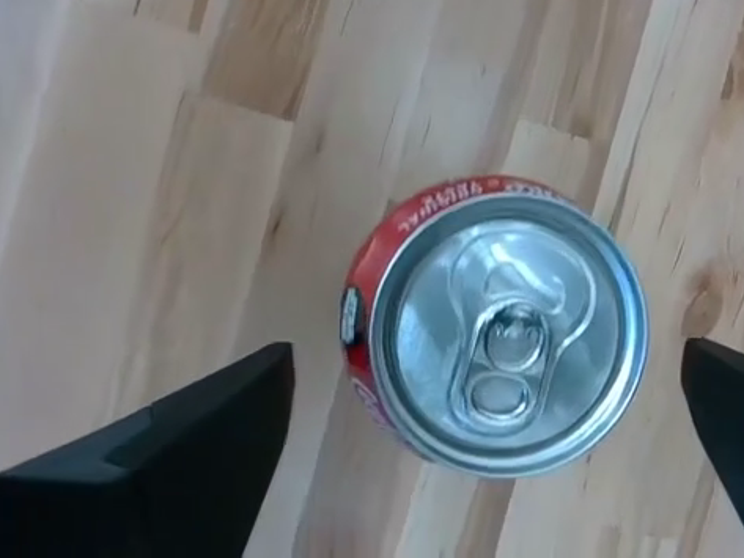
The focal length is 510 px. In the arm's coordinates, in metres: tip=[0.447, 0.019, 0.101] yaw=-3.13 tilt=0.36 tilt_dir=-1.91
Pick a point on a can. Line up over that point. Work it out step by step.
Can: pixel (494, 307)
Where the gripper would land: (487, 367)
Gap right in the picture ~ -0.002 m
Gap up in the picture ~ 0.014 m
Picture right, in the arm's axes = (cos(yaw), sin(yaw)) = (cos(-3.13), sin(-3.13)) = (-1.000, -0.012)
Picture up, in the arm's axes = (-sin(yaw), cos(yaw)) = (0.012, -1.000)
Move = gap right * picture right + gap up * picture up = -0.002 * (-1.000, -0.012) + 0.014 * (0.012, -1.000) = (0.002, -0.014) m
New position = tip + move = (0.447, 0.019) + (0.002, -0.014) = (0.449, 0.005) m
Length of the move = sqrt(0.002**2 + (-0.014)**2) = 0.014 m
Already lined up (within 0.02 m)? 0.014 < 0.02, so yes
